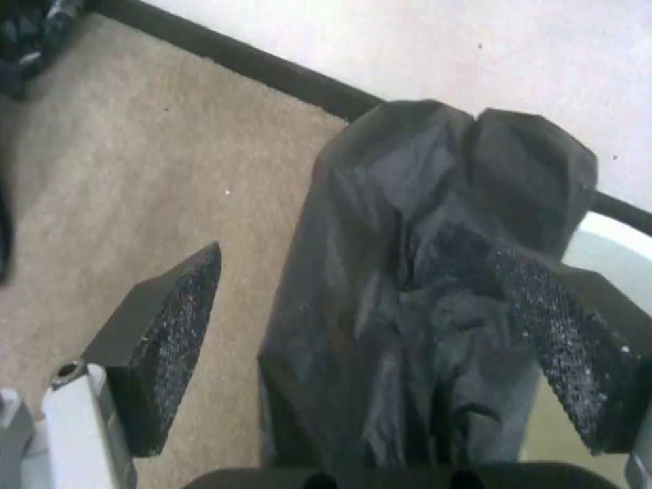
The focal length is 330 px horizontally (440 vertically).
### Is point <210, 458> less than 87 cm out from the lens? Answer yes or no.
yes

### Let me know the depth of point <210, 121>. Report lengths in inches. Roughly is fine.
roughly 22 in

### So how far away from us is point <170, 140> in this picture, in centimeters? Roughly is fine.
roughly 56 cm

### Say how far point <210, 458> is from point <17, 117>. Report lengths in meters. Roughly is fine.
roughly 0.56 m

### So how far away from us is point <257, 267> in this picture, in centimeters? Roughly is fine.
roughly 49 cm

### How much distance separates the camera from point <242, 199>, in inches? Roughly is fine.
roughly 21 in

